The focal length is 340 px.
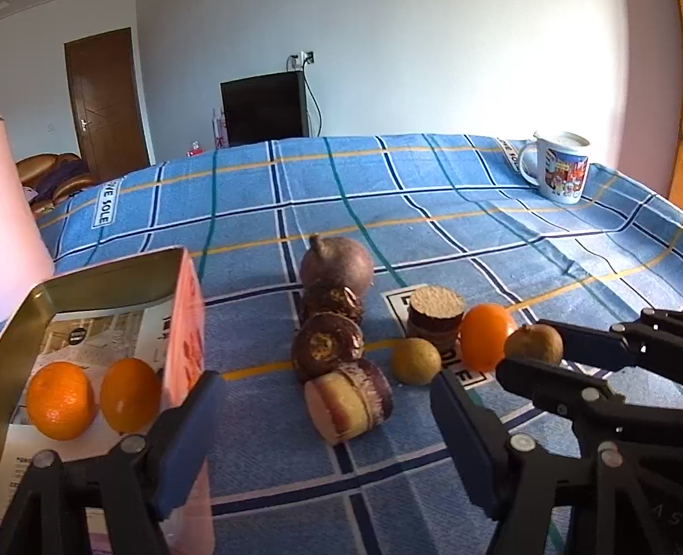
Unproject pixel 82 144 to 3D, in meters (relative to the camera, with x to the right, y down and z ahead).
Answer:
(-3.088, -1.647, 2.930)

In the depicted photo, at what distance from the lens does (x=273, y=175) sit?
0.410m

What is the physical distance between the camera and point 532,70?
0.919 metres

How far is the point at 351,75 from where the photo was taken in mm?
1436

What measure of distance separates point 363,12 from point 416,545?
68.31 inches

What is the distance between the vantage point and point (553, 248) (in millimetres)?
293

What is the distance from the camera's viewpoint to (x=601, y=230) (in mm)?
346

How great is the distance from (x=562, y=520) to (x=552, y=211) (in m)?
0.400

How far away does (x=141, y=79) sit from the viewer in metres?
3.164

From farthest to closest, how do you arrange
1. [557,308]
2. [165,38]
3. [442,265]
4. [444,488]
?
[165,38] → [442,265] → [557,308] → [444,488]

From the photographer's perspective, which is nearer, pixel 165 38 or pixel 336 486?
pixel 336 486

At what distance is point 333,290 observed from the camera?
19.5 cm

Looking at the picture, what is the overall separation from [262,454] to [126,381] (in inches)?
3.06

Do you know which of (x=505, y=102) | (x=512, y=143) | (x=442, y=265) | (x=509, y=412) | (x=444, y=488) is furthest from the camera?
(x=505, y=102)

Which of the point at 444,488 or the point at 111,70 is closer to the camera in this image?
the point at 444,488

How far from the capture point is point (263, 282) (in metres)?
0.262

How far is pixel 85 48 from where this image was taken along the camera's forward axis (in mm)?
2397

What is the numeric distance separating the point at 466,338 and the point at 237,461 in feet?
0.442

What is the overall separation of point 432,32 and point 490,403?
1446 millimetres

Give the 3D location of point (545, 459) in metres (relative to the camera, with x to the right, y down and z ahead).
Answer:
(0.050, 0.044, 0.062)

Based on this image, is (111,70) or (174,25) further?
(111,70)

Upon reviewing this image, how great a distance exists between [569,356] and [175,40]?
356.8 centimetres

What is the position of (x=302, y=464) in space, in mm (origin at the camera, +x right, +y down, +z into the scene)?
(-17, 86, 137)
